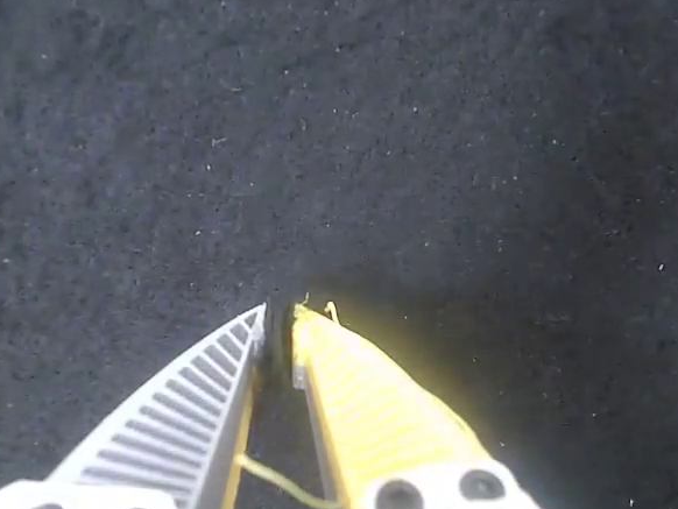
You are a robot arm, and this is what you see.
Point (218, 355) is how far from the camera, in cm? Return JSON.
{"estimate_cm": 11.4}
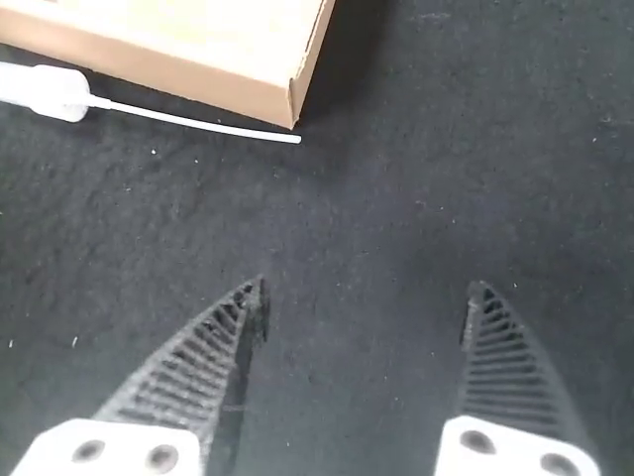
Point (389, 228) is how far from the camera, in cm? Return JSON.
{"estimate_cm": 20.8}
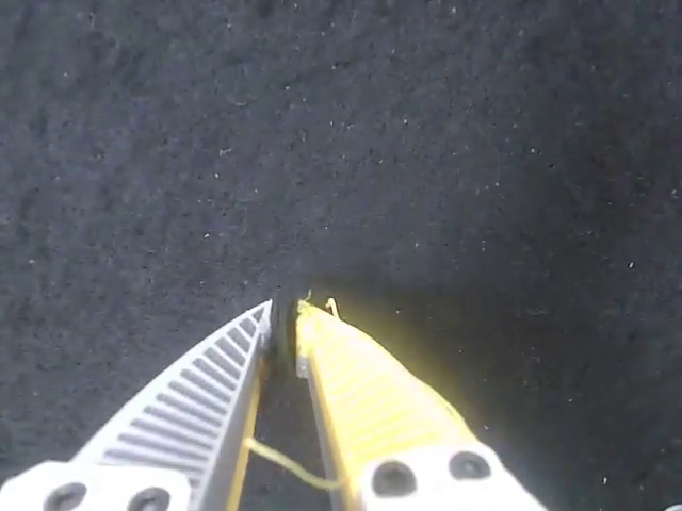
Point (424, 313) is how far from the camera, in cm? Return JSON.
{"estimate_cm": 14.6}
